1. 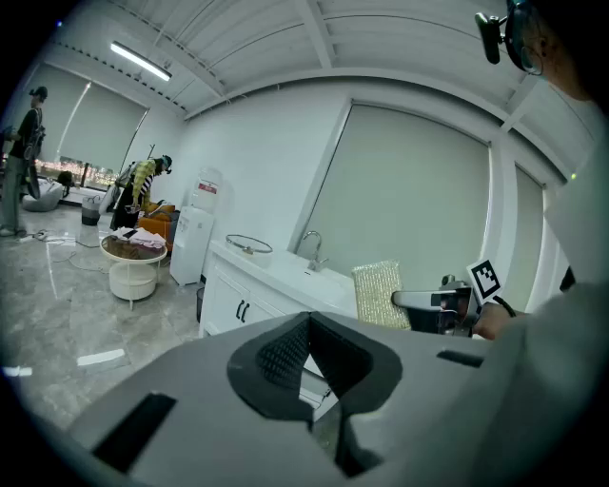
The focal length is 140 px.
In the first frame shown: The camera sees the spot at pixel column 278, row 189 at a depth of 4.0 feet.
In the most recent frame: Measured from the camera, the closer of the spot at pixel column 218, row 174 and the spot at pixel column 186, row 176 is the spot at pixel column 218, row 174.
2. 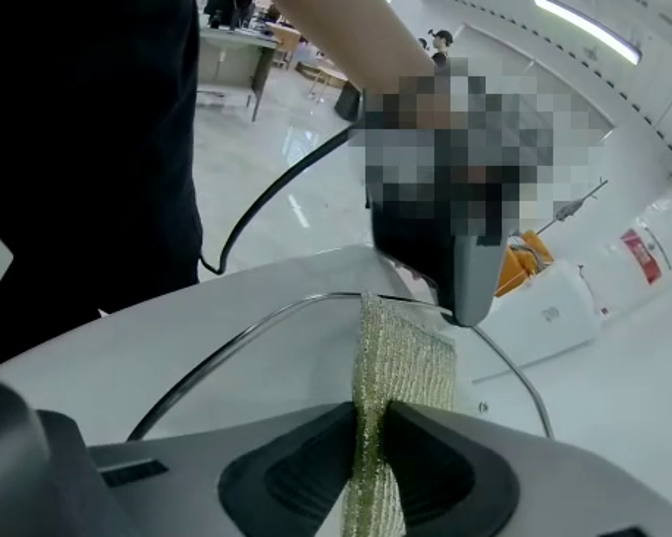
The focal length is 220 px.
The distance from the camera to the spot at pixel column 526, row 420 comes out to 1.3 feet.
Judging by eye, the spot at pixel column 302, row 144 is 6.6 feet from the camera.
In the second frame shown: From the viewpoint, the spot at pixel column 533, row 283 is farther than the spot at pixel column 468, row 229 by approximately 1.8 feet.
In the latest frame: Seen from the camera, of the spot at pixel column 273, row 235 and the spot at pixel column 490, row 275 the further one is the spot at pixel column 273, row 235.
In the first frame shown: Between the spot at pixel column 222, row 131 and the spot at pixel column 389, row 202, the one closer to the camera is the spot at pixel column 389, row 202.
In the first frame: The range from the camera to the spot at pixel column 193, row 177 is 6.0 feet.
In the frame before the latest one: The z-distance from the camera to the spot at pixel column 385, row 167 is 3.5 feet.
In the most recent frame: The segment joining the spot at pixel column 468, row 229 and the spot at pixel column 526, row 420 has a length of 2.3 feet.
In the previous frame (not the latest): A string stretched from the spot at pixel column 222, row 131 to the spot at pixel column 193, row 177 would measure 2.7 feet.
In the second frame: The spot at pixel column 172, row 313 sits 0.4 feet from the camera.
